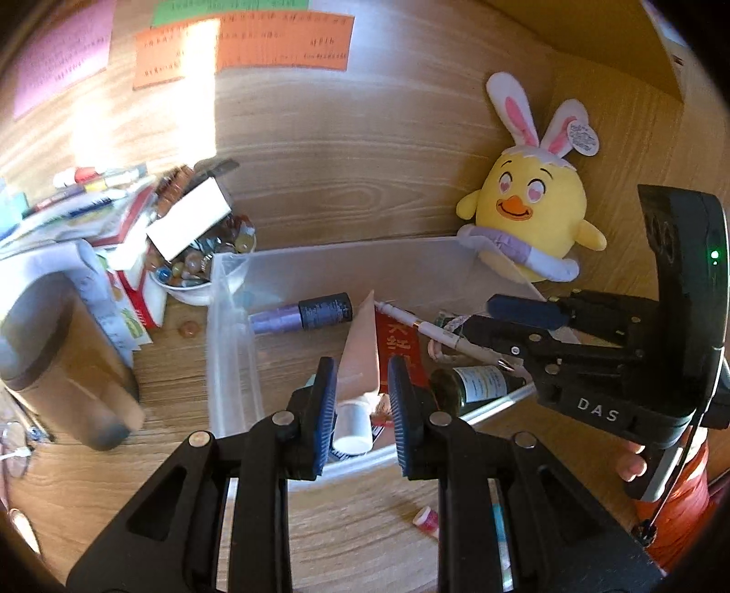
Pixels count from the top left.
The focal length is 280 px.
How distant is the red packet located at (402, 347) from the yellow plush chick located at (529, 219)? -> Just about 209 mm.
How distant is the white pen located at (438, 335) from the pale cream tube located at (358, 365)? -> Just about 84 mm.
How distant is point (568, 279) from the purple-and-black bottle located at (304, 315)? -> Just about 292 mm.
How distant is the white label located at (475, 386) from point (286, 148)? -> Just about 273 mm.
